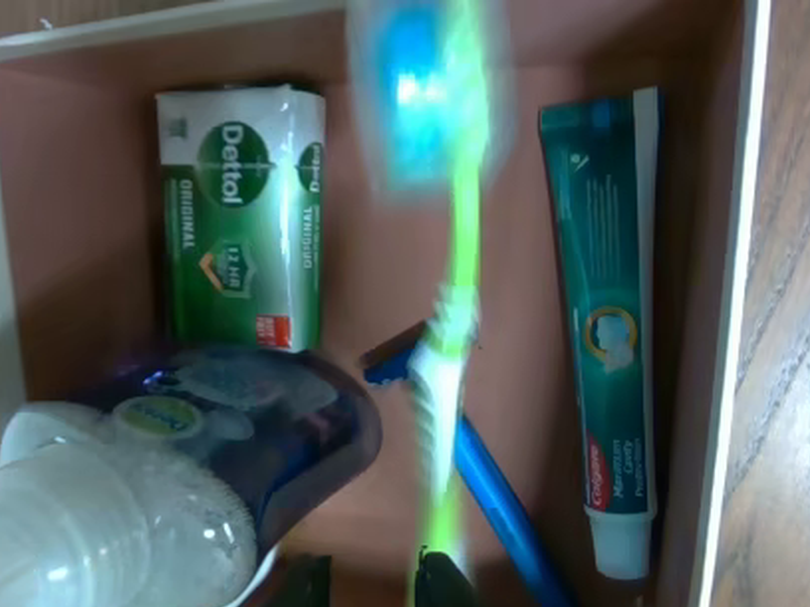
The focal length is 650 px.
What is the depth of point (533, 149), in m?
0.199
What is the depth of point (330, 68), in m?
0.189
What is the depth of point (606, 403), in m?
0.190
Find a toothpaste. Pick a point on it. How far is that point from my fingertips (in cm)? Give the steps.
Where the fingertips would meet: pixel (349, 586), depth ≈ 9.5 cm
Toothpaste: pixel (600, 131), depth ≈ 18.3 cm
Ahead = object depth - fingertip depth = 18.3 - 9.5 = 8.8 cm
Right of the fingertips ≈ 7.1 cm
Down from the fingertips ≈ -9.8 cm
Distance = sqrt(ahead^2 + right^2 + down^2) = sqrt(8.8^2 + 7.1^2 + (-9.8)^2) = 15.0 cm
